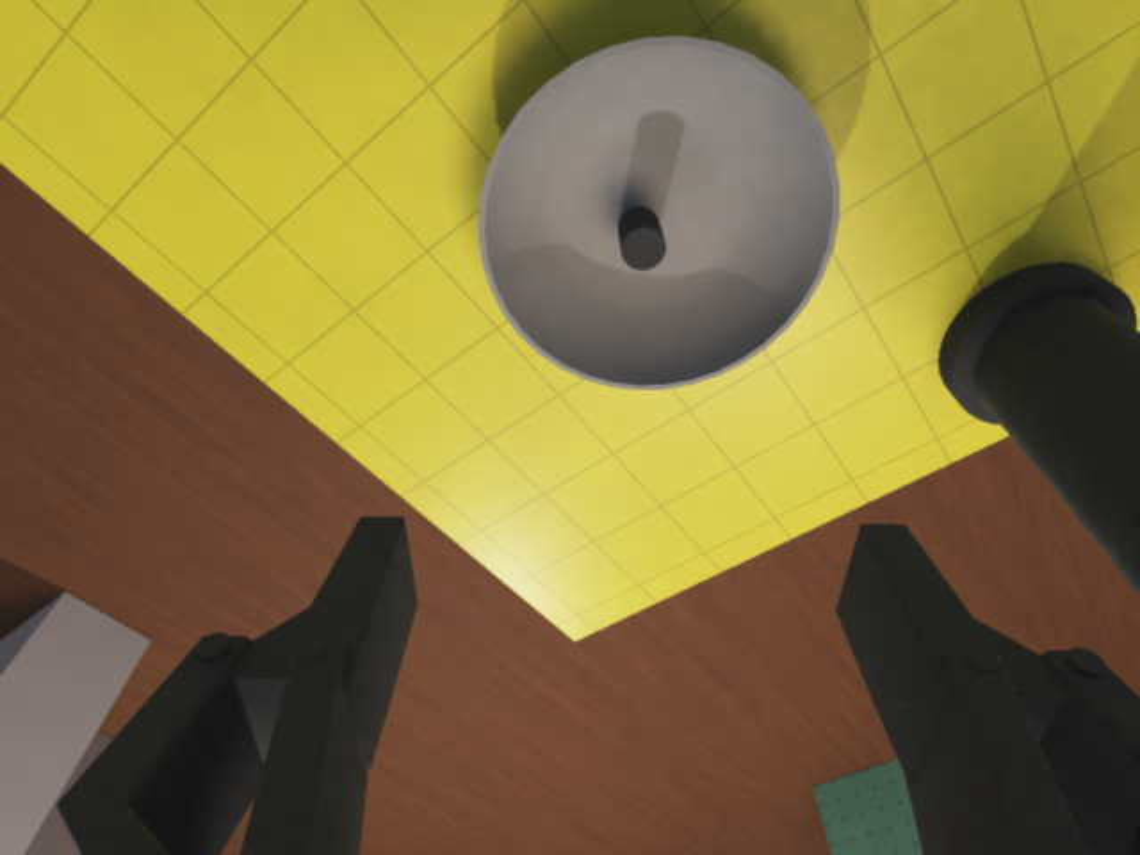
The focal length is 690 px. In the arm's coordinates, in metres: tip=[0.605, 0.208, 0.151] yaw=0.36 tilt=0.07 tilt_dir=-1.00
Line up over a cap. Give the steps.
Cap: pixel (642, 239)
Going straight down, the gripper lands at: (596, 195)
Error right in the picture ≈ 0.020 m
Error up in the picture ≈ -0.010 m
Picture right, in the arm's axes = (cos(yaw), sin(yaw)) = (cos(0.36), sin(0.36)) = (0.936, 0.352)
Picture up, in the arm's axes = (-sin(yaw), cos(yaw)) = (-0.352, 0.936)
Move = error right * picture right + error up * picture up = 0.020 * (0.936, 0.352) + (-0.010) * (-0.352, 0.936) = (0.022, -0.002) m
New position = tip + move = (0.605, 0.208) + (0.022, -0.002) = (0.627, 0.206) m
Distance to move = sqrt(0.022^2 + (-0.002)^2) = 0.022 m
Lined up before moving (within 0.02 m)? 0.022 >= 0.02, so no
